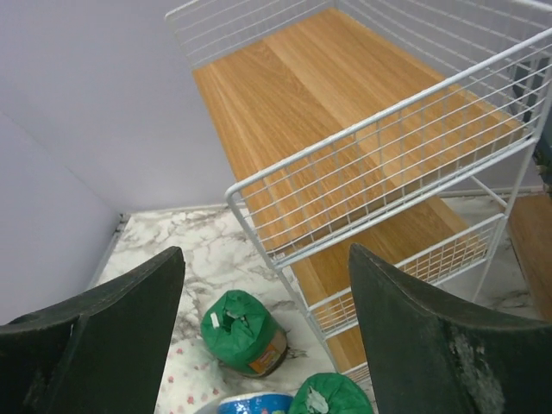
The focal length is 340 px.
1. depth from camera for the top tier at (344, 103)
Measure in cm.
About 29.1 cm.
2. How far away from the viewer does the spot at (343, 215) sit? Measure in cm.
About 21.2 cm.
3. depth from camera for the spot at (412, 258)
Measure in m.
About 0.286 m.
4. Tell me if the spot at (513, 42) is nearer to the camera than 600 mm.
Yes.
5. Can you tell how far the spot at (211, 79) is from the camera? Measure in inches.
About 15.3 in.
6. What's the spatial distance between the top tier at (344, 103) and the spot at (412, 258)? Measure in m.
About 0.145 m.
